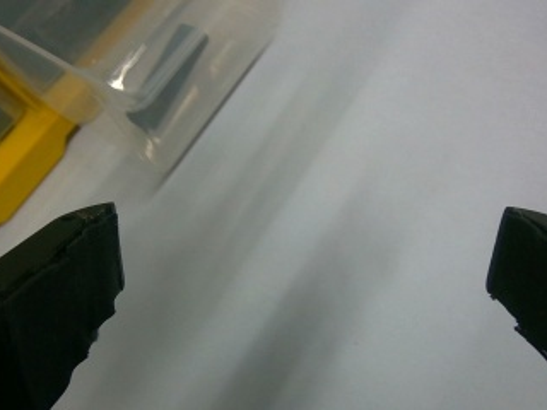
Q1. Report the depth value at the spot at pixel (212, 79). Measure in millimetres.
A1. 230 millimetres

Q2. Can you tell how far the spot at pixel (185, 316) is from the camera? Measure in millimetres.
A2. 186 millimetres

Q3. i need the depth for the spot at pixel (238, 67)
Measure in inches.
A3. 9.1 inches

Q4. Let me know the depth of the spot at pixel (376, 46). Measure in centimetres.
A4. 23.5 centimetres

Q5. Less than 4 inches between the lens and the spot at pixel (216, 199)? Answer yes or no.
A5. no

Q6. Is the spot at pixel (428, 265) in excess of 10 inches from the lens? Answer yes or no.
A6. no

